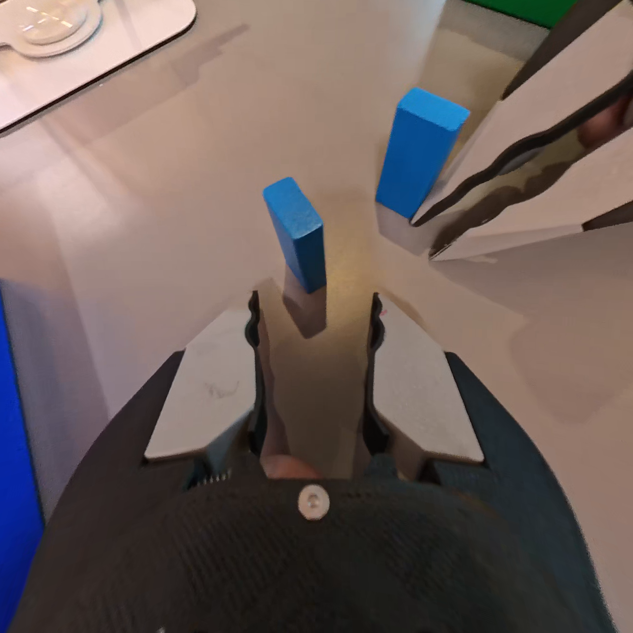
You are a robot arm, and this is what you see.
**What's the 3D distance the spot at pixel (x=415, y=354) to the spot at pixel (x=630, y=199)? A rough figure will do. Tell me briefly.**
About 10 cm apart.

**What is the distance between the camera and the spot at pixel (x=366, y=487)? A rough figure will do. Tell me briefly.**
The camera is 5 cm from the spot at pixel (x=366, y=487).

**Which is more close to camera, the spot at pixel (x=630, y=199) or the spot at pixel (x=311, y=49)? Tell me briefly.**
Pretty sure it's the spot at pixel (x=630, y=199).

